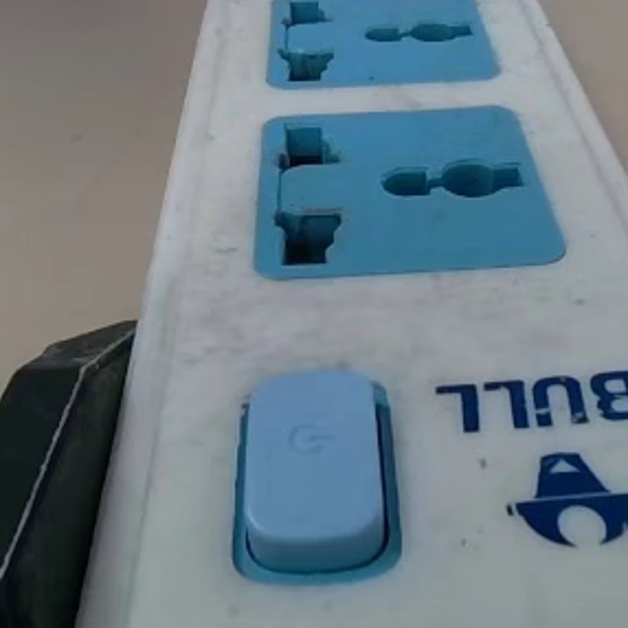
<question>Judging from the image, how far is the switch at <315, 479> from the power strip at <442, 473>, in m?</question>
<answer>0.011 m.</answer>
